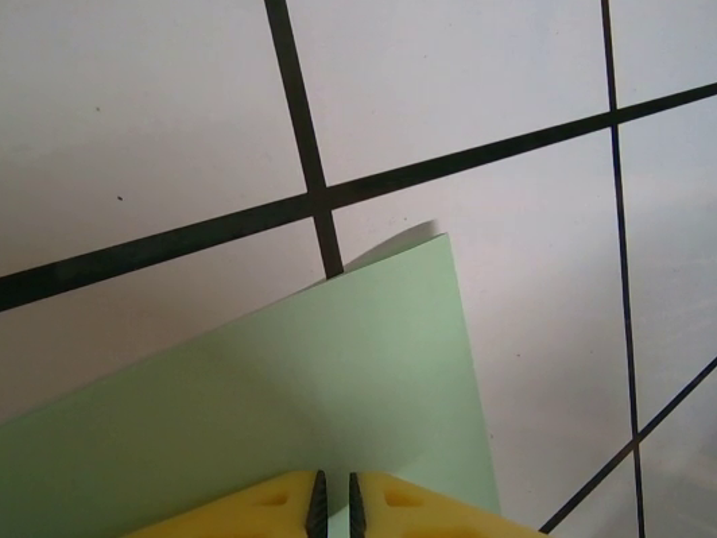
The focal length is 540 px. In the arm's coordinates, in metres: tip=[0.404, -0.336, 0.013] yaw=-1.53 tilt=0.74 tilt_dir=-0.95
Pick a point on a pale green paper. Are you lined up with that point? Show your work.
Pale green paper: at (345, 378)
Going straight down, the gripper lands at: (326, 489)
Gap right in the image ≈ 0.004 m
Gap up in the image ≈ 0.020 m
Image right, in the arm's axes = (cos(yaw), sin(yaw)) = (cos(-1.53), sin(-1.53)) = (0.041, -0.999)
Image up, in the arm's axes = (-sin(yaw), cos(yaw)) = (0.999, 0.041)
Move = gap right · image right + gap up · image up = 0.004 · (0.041, -0.999) + 0.020 · (0.999, 0.041) = (0.020, -0.003) m
Goal = tip + move = (0.404, -0.336) + (0.020, -0.003) = (0.424, -0.339) m
Length of the move = √(0.020² + (-0.003)²) = 0.02022 m
Lined up (within 0.02 m)? 0.02022 ≥ 0.02, so no
